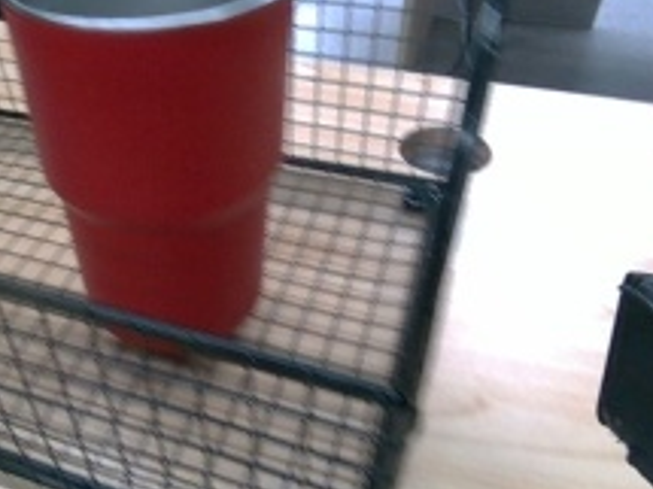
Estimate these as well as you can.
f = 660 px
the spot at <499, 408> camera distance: 25.1 centimeters.
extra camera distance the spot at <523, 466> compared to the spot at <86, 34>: 8.1 centimeters.
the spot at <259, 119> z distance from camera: 18.9 centimeters.
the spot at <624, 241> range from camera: 32.4 centimeters.
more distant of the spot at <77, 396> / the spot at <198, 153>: The spot at <77, 396>.
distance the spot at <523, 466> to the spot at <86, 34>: 19.4 centimeters.
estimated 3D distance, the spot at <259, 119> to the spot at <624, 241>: 20.6 centimeters.
